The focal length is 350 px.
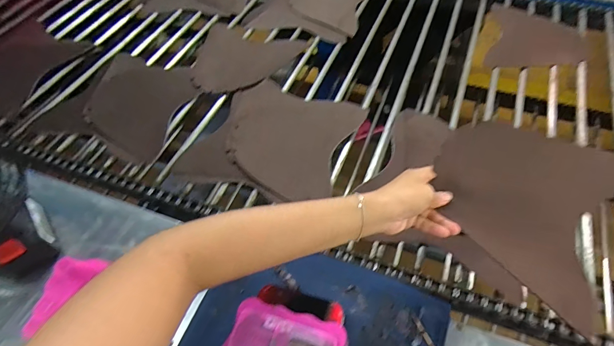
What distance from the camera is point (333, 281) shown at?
474mm

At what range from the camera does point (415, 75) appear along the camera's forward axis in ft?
2.49

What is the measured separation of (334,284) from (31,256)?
433 mm

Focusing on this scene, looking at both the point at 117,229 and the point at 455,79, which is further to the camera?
the point at 455,79

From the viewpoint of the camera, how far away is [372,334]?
16.80 inches

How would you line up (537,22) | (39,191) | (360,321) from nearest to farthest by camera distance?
(360,321) < (39,191) < (537,22)

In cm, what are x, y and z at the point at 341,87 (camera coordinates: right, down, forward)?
(7.5, -17.6, 74.4)

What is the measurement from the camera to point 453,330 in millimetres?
432

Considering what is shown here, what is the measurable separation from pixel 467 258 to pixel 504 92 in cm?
39.8

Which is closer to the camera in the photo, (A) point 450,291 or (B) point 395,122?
(A) point 450,291

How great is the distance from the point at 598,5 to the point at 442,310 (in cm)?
89.0

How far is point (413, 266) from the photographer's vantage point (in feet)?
1.66

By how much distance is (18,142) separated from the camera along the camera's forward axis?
0.67 meters

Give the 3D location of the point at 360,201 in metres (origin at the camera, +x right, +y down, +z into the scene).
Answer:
(0.058, 0.031, 0.370)

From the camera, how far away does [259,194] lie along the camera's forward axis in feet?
1.99

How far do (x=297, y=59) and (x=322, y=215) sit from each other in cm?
55.0

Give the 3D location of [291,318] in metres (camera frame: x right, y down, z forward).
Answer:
(-0.014, 0.140, 0.334)

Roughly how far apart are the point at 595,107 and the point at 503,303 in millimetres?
483

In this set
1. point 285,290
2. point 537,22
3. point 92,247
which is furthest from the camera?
point 537,22

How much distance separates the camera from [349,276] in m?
0.48

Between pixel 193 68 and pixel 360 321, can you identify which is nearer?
pixel 360 321

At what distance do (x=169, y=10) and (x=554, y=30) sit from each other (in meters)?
0.96

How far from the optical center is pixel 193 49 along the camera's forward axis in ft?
2.86
